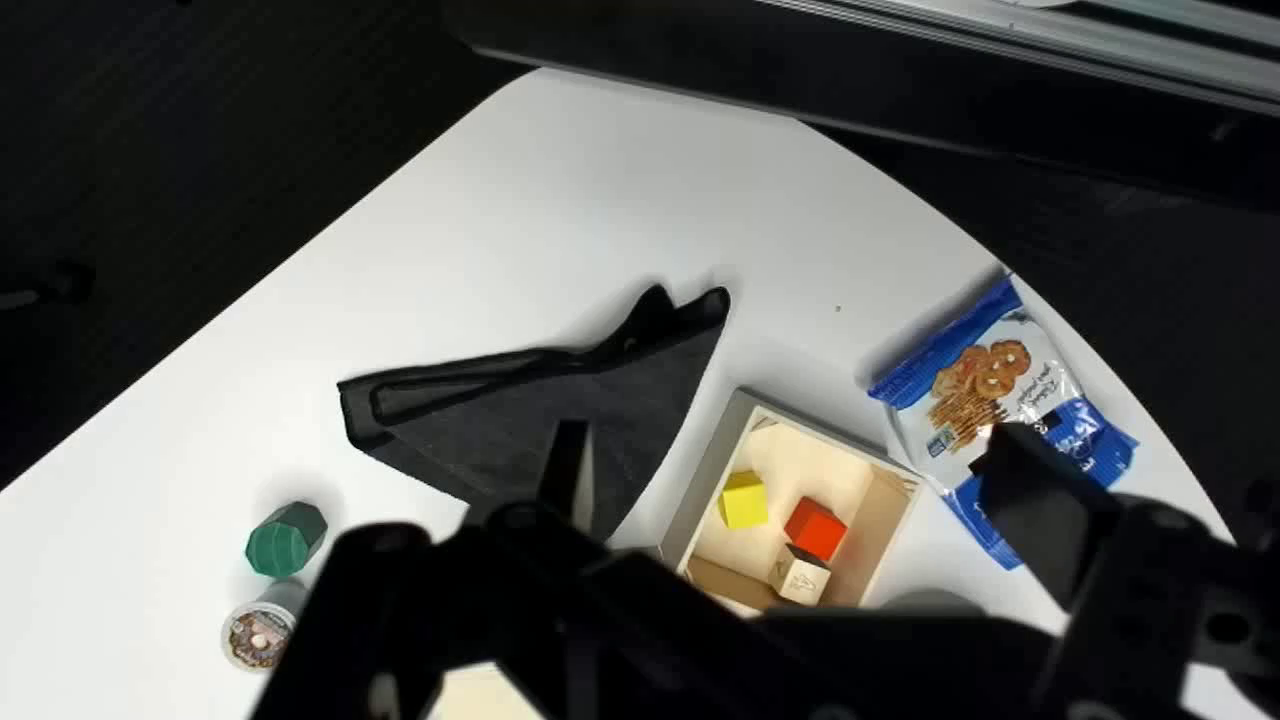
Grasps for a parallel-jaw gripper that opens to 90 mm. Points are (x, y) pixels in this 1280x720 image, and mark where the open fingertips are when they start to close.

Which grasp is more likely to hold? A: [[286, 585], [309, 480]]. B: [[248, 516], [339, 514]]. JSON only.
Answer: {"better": "B", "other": "blocked"}

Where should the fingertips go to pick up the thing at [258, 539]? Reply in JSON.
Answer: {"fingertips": [[261, 502], [328, 561]]}

